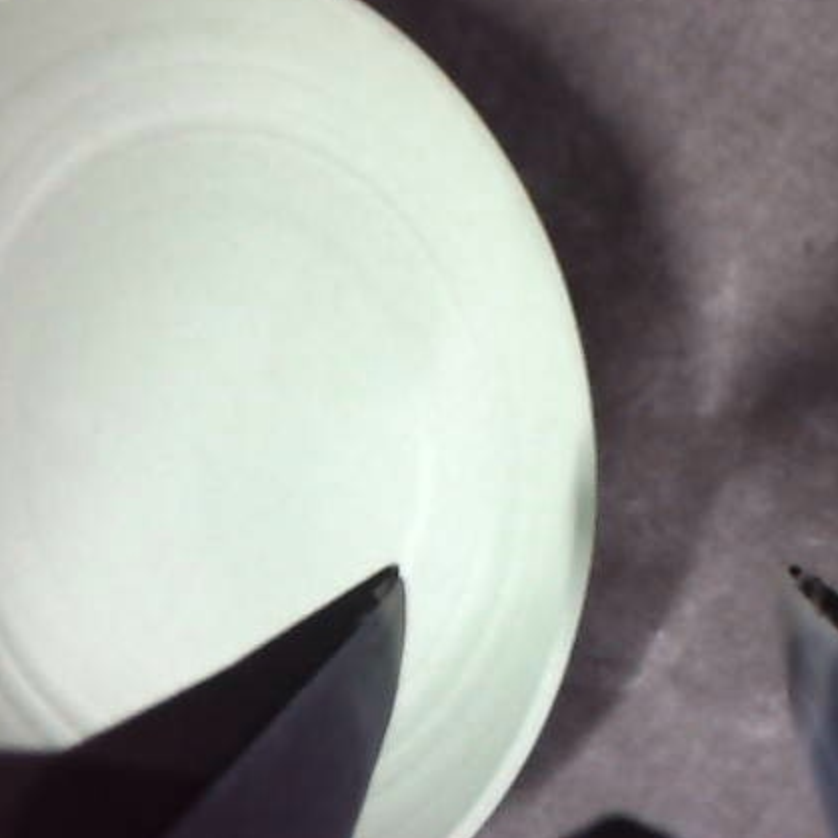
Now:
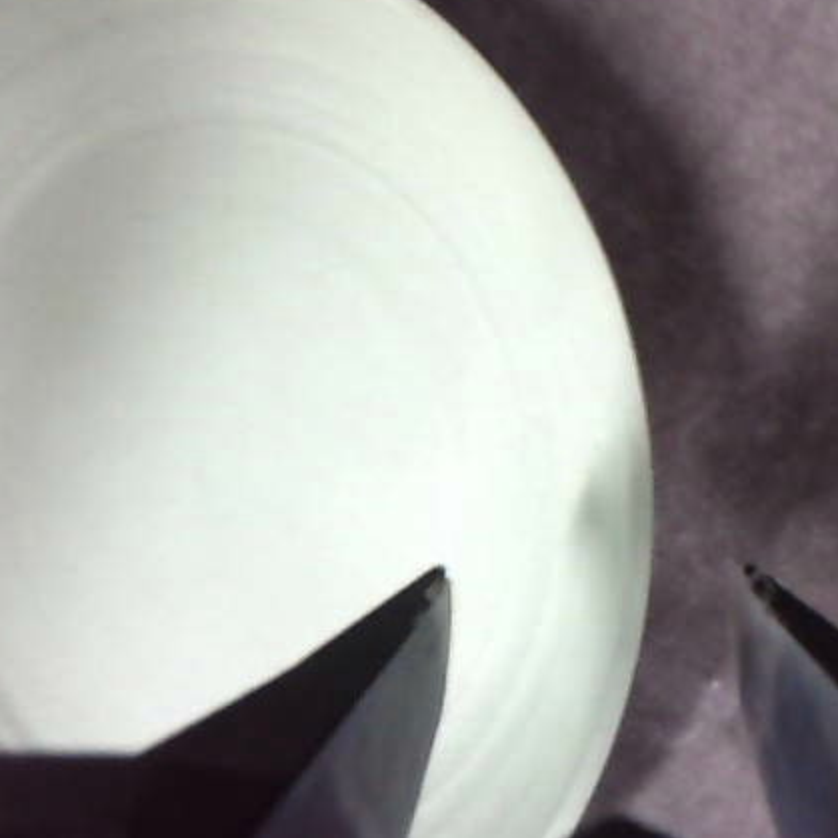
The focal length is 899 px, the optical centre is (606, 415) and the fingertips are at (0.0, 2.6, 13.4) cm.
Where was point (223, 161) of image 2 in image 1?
[219, 162]
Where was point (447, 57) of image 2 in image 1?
[418, 75]
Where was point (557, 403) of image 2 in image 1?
[518, 385]
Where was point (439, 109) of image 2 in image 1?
[411, 120]
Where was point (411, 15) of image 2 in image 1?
[385, 36]
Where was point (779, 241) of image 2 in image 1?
[716, 237]
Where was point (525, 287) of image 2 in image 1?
[489, 280]
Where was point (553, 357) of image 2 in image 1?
[513, 343]
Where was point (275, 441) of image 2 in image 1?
[266, 417]
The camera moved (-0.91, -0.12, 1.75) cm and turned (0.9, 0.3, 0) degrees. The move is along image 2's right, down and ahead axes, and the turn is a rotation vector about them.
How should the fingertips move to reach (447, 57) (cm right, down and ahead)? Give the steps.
Same point in image 1: (418, 75)
Lens distortion: small
Without the rotation = (418, 75) rotated by (-0.9, -0.3, 0) degrees = (414, 91)
Disparity in y = 91 - 57 = 34 px
Pixels from centre = 91 - 415 = -324 px
Depth = (focal length × move down - pixels from centre × move ahead) / disparity = (899 × (-0.12) - (-324) × 1.75) / 34 = (-107.88 - (-567)) / 34 = 459.12 / 34 = 13.5 cm
Right of the camera = (x - centre x) × depth / focal length = (447 - 606) × 13.5 / 899 = -2.4 cm
Down from the camera = (y - centre y) × depth / focal length = (57 - 415) × 13.5 / 899 = -5.4 cm
From the fingertips = (right, down, depth) - fingertips = (-2.4, -5.4, 13.5) - (0.0, 2.6, 13.4) = (-2.4, -8.0, 0.1) cm
Would closing now pinch that exact spot? no
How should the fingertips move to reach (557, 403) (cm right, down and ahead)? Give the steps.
Same point in image 1: (518, 385)
Lens distortion: small
Without the rotation = (518, 385) rotated by (-0.9, -0.3, 0) degrees = (513, 399)
Disparity in x = 513 - 557 = -44 px
Pixels from centre = 513 - 606 = -93 px
Depth = (focal length × move right - pixels from centre × move ahead) / disparity = (899 × (-0.91) - (-93) × 1.75) / (-44) = (-818.09 - (-162.75)) / (-44) = -655.34 / (-44) = 14.9 cm
Right of the camera = (x - centre x) × depth / focal length = (557 - 606) × 14.9 / 899 = -0.8 cm
Down from the camera = (y - centre y) × depth / focal length = (403 - 415) × 14.9 / 899 = -0.2 cm
From the fingertips = (right, down, depth) - fingertips = (-0.8, -0.2, 14.9) - (0.0, 2.6, 13.4) = (-0.8, -2.8, 1.5) cm
Would closing now pinch that exact spot? no
